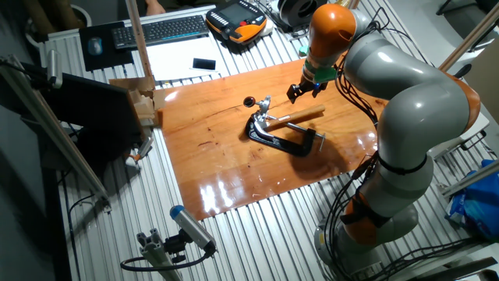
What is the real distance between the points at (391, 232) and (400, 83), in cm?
39.9
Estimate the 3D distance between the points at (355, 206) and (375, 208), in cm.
6.2
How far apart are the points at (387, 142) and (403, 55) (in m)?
0.222
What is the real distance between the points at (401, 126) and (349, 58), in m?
0.253
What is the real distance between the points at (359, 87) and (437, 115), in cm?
22.2
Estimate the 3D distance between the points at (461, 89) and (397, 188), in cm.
26.5
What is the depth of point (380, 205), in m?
0.900
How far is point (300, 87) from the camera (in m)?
1.247
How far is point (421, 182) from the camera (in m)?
0.824
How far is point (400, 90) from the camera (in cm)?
83.1
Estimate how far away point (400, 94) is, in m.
0.746
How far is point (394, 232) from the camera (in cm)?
95.5
